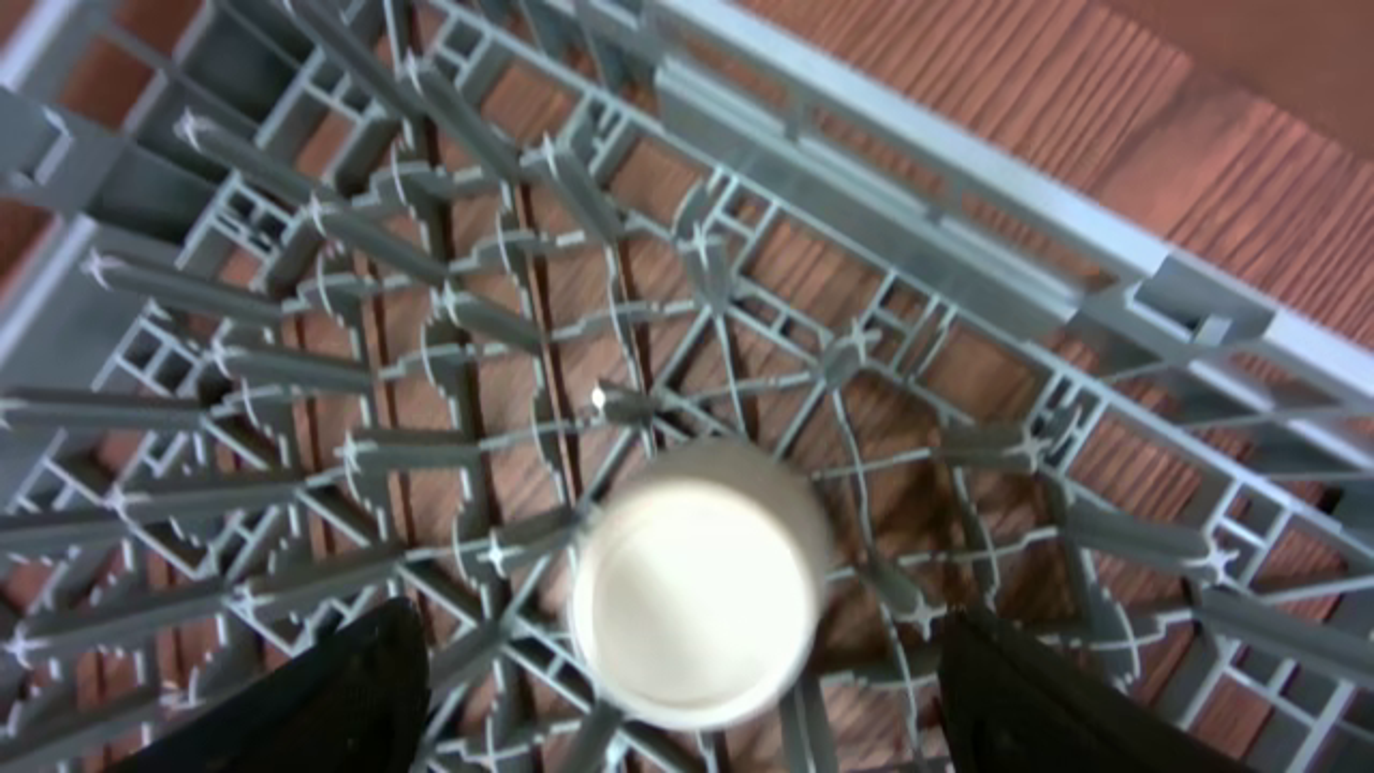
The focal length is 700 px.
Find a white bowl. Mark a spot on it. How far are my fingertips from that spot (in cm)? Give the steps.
Where the fingertips would meet: at (679, 639), depth ≈ 9.5 cm
White bowl: at (703, 550), depth ≈ 15.7 cm
Ahead = object depth - fingertip depth = 15.7 - 9.5 = 6.2 cm
Right of the fingertips ≈ 0.5 cm
Down from the fingertips ≈ 0.3 cm
Total distance = √(ahead² + right² + down²) = √(6.2² + 0.5² + 0.3²) = 6.2 cm
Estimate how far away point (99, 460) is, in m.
0.302
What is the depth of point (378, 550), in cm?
27.8
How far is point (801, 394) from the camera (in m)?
0.272
